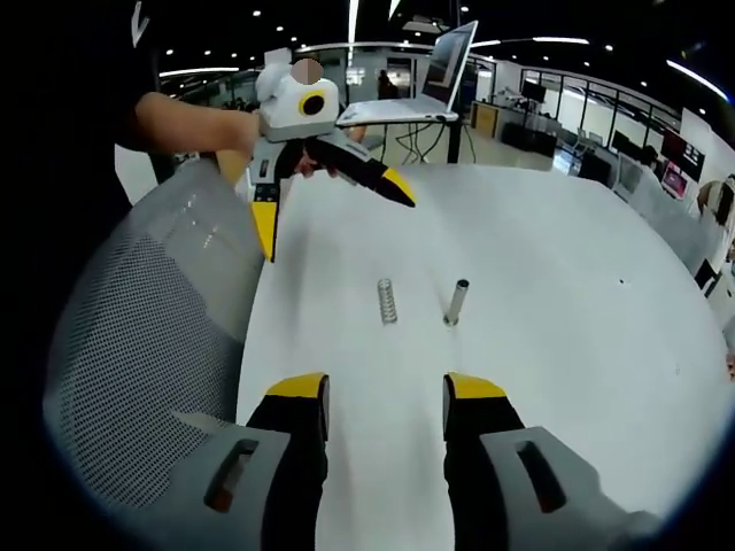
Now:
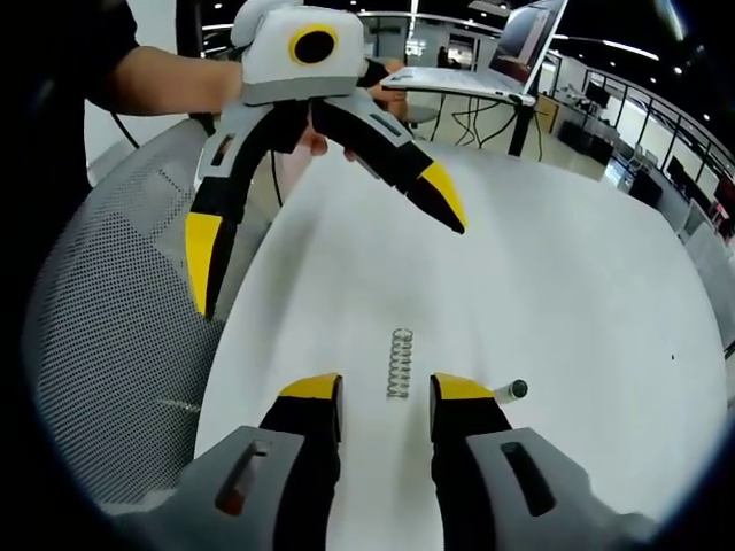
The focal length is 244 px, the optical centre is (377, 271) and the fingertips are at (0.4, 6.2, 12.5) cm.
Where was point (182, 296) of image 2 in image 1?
[199, 312]
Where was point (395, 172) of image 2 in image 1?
[366, 177]
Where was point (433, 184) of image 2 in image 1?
[391, 180]
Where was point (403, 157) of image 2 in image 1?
[370, 167]
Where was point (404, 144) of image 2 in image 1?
[370, 159]
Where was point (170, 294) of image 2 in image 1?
[190, 311]
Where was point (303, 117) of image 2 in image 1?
[301, 151]
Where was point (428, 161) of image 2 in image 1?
[386, 167]
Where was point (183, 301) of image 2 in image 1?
[201, 316]
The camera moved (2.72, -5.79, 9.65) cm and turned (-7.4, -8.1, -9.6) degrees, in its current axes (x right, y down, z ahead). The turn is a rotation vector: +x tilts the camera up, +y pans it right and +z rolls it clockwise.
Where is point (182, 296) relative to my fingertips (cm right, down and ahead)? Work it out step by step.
Same point in image 1: (199, 312)
Lens distortion: too large to triangulate
Depth: about 17.4 cm
Right of the camera: about -18.5 cm
Down from the camera: about 2.4 cm
From the fingertips = (right, down, depth) - fingertips = (-18.5, 2.4, 17.4) - (0.4, 6.2, 12.5) = (-18.9, -3.8, 4.9) cm
Would closing now pinch that exact spot? no
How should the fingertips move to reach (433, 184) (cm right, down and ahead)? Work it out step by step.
Same point in image 1: (391, 180)
Lens distortion: too large to triangulate
Depth: about 13.4 cm
Right of the camera: about 3.3 cm
Down from the camera: about -5.1 cm
From the fingertips = (right, down, depth) - fingertips = (3.3, -5.1, 13.4) - (0.4, 6.2, 12.5) = (2.9, -11.3, 0.9) cm
Would closing now pinch that exact spot? no
